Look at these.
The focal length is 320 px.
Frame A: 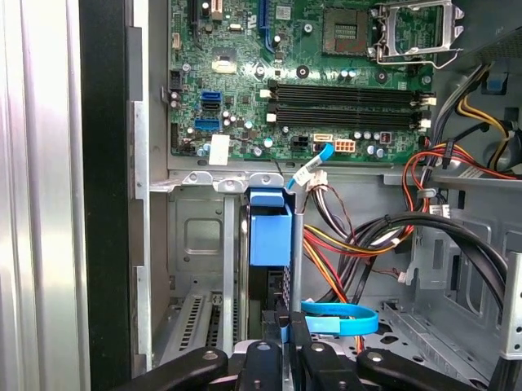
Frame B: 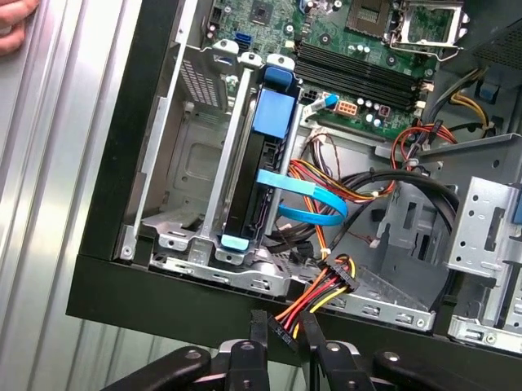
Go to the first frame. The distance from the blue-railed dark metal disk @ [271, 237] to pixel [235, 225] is 2.1 cm.
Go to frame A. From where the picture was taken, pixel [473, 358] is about 24.5 cm away.
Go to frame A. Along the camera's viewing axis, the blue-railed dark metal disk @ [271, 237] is 16.6 cm out.
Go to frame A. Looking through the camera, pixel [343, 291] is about 26.2 cm away.
